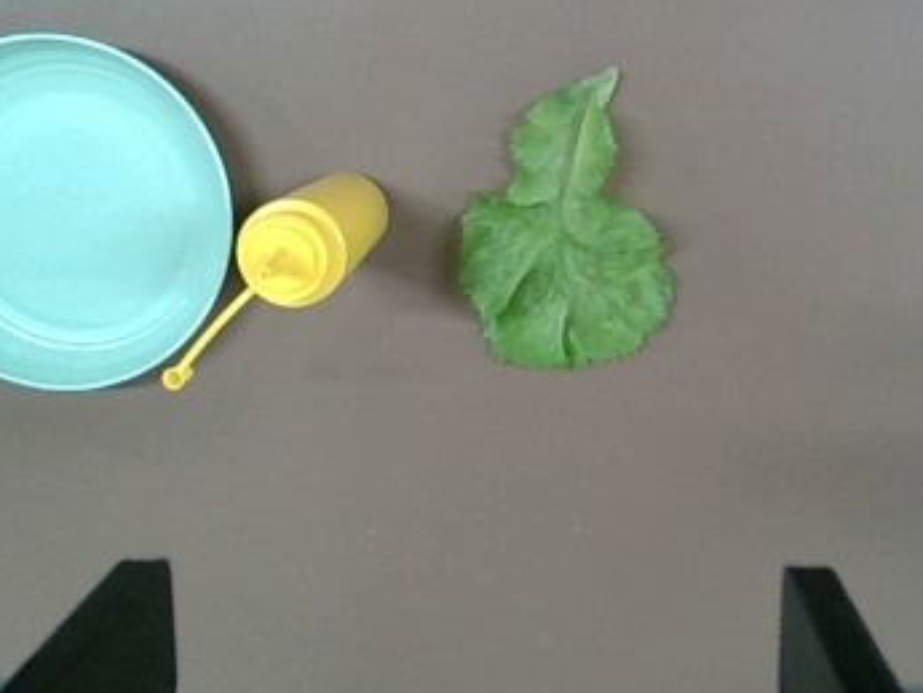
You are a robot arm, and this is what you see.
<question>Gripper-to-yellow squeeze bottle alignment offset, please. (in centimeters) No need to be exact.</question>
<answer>9 left, then 2 up</answer>
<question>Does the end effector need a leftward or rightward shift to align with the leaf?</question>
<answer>right</answer>
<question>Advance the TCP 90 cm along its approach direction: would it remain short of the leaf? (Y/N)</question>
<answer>N</answer>
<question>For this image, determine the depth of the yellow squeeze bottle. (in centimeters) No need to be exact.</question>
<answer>44</answer>
